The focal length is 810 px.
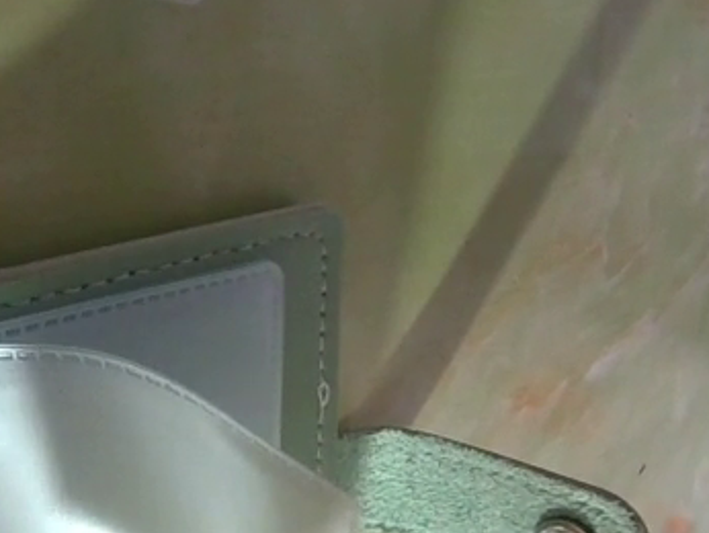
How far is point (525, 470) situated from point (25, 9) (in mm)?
96

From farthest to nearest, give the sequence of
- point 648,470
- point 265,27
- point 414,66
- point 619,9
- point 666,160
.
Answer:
point 648,470 → point 666,160 → point 619,9 → point 414,66 → point 265,27

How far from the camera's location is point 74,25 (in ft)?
0.271

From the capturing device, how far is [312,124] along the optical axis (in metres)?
0.112

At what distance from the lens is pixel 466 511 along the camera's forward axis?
0.438 feet

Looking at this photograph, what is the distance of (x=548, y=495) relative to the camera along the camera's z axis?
12.6 cm

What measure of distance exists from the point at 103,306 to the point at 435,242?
6.7 cm

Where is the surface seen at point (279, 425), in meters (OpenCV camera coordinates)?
(-0.011, 0.023, 0.115)

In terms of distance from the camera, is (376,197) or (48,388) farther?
(376,197)

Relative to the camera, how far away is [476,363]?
0.533 feet

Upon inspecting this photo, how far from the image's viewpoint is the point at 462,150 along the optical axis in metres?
0.139

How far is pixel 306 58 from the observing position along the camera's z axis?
0.354 feet

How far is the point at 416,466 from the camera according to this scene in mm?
136

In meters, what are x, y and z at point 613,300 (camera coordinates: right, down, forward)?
(0.063, 0.009, 0.203)

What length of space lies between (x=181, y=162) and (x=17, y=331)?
0.029 m

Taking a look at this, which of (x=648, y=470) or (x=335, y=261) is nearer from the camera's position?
(x=335, y=261)

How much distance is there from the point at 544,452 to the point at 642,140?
7.6 centimetres

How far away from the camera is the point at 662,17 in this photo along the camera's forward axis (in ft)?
0.588

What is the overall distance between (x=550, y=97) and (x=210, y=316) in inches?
3.34

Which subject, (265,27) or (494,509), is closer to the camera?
(265,27)

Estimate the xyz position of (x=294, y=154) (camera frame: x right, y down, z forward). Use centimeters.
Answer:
(-0.8, -1.5, 11.1)

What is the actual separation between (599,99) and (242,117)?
9.2 cm

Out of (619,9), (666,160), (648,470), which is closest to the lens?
(619,9)
